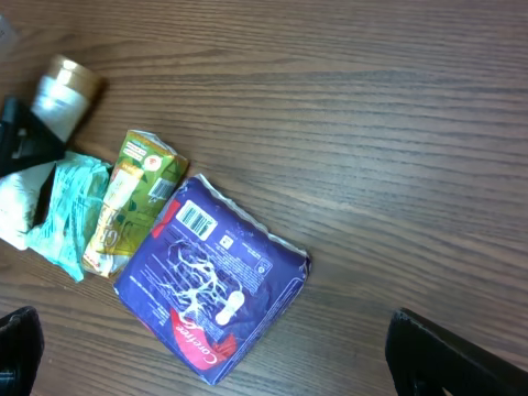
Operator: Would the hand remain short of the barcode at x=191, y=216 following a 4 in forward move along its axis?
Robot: Yes
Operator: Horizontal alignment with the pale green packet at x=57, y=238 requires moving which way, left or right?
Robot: Left
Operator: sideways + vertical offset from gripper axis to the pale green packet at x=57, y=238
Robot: 15.7 cm to the left, 11.5 cm down
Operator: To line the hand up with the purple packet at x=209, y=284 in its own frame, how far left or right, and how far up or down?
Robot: 0.3 cm to the left, 10.8 cm down
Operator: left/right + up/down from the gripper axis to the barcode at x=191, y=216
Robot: 1.8 cm to the left, 6.5 cm down
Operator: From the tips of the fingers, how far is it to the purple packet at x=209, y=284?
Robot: About 18.8 cm
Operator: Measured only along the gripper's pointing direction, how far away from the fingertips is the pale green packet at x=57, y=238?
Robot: About 23.4 cm
